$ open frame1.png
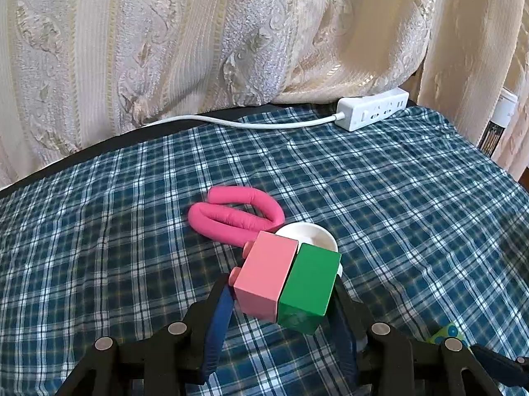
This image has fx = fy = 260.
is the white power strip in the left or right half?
Right
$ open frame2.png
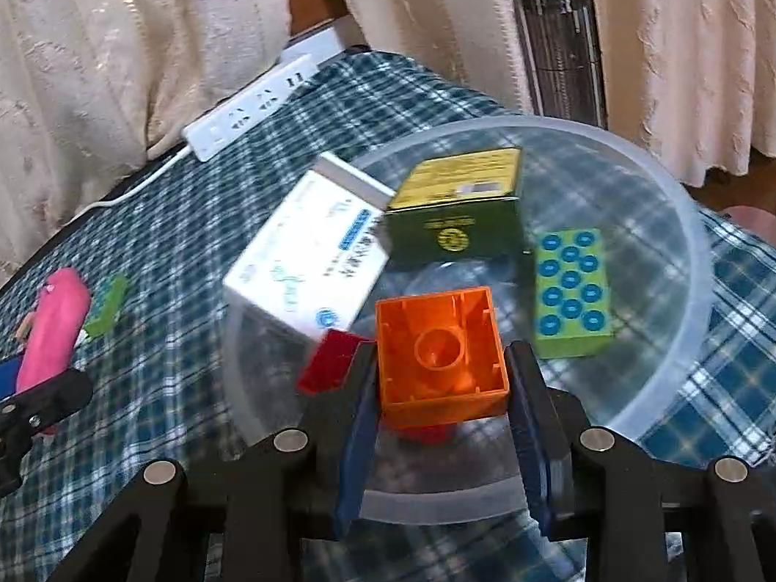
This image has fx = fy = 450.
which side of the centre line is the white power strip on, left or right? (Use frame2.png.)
Left
